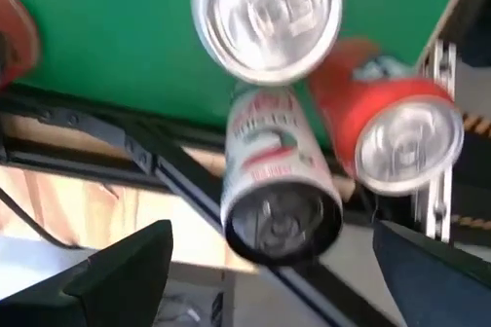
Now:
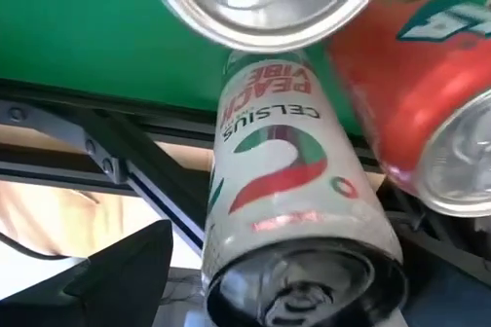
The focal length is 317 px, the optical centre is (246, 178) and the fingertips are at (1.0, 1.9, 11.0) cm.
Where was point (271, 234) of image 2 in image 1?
[262, 177]
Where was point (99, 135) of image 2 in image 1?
[138, 137]
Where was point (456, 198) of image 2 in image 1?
[382, 178]
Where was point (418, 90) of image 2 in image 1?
[355, 108]
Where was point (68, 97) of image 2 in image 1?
[115, 110]
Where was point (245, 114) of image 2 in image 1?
[251, 119]
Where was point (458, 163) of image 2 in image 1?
[381, 154]
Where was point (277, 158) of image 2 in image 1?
[267, 142]
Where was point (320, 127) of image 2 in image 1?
[296, 128]
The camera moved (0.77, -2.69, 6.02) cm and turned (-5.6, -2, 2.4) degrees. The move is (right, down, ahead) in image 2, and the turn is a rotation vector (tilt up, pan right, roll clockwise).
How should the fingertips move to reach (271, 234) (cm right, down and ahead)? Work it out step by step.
In image 1: (262, 177)
Lens distortion: small
Corrected for the turn = (262, 177) rotated by (5.6, 2, -2.4) degrees = (273, 145)
Disparity in y = 145 - 234 = -89 px
Pixels from centre = 145 - 178 = -33 px
Depth = (focal length × move down - pixels from centre × move ahead) / disparity = (317 × (-2.69) - (-33) × 6.02) / (-89) = (-852.73 - (-198.66)) / (-89) = -654.07 / (-89) = 7.3 cm
Right of the camera = (x - centre x) × depth / focal length = (271 - 246) × 7.3 / 317 = 0.6 cm
Down from the camera = (y - centre y) × depth / focal length = (234 - 178) × 7.3 / 317 = 1.3 cm
Offset = (right, down, depth) - fingertips = (0.6, 1.3, 7.3) - (1.0, 1.9, 11.0) = (-0.4, -0.6, -3.7) cm
Would the fingertips close on that exact spot? maybe
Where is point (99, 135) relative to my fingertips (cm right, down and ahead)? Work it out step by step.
In image 1: (138, 137)
Lens distortion: small
Corrected for the turn = (138, 137) rotated by (5.6, 2, -2.4) degrees = (146, 110)
Disparity in x = 146 - 99 = 47 px
Pixels from centre = 146 - 246 = -100 px
Depth = (focal length × move right - pixels from centre × move ahead) / disparity = (317 × 0.77 - (-100) × 6.02) / 47 = (244.09 - (-602)) / 47 = 846.09 / 47 = 18.0 cm
Right of the camera = (x - centre x) × depth / focal length = (99 - 246) × 18.0 / 317 = -8.3 cm
Down from the camera = (y - centre y) × depth / focal length = (135 - 178) × 18.0 / 317 = -2.4 cm
Offset = (right, down, depth) - fingertips = (-8.3, -2.4, 18.0) - (1.0, 1.9, 11.0) = (-9.3, -4.3, 7.0) cm
Would the fingertips close on that exact spot? no
